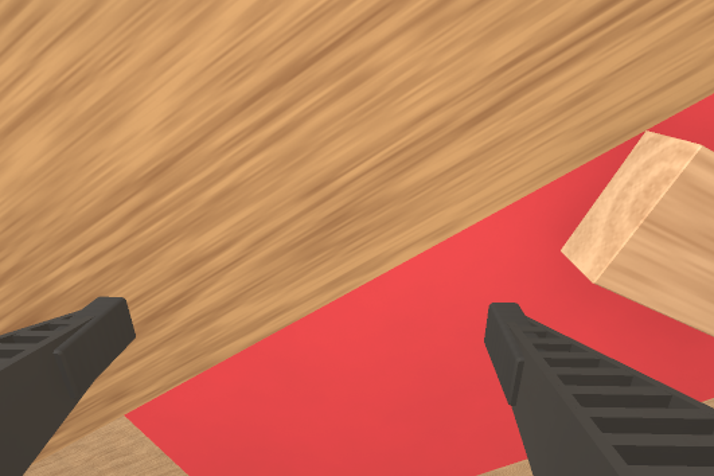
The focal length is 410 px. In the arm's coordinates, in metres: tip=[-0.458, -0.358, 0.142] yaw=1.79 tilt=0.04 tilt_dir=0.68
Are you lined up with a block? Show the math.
Block: pixel (675, 237)
Where the gripper would land: (331, 227)
Error right in the picture ≈ 0.120 m
Error up in the picture ≈ 0.008 m (as if seen from straight overhead; perspective puts the point's pixel below the landing spot)
Picture right, in the arm's axes = (cos(yaw), sin(yaw)) = (cos(1.79), sin(1.79)) = (-0.217, 0.976)
Picture up, in the arm's axes = (-sin(yaw), cos(yaw)) = (-0.976, -0.217)
Move = error right · picture right + error up · picture up = 0.120 · (-0.217, 0.976) + 0.008 · (-0.976, -0.217) = (-0.034, 0.115) m
Goal = tip + move = (-0.458, -0.358) + (-0.034, 0.115) = (-0.492, -0.243) m
Length of the move = √((-0.034)² + 0.115²) = 0.120 m
Lined up (within 0.02 m)? 0.120 ≥ 0.02, so no
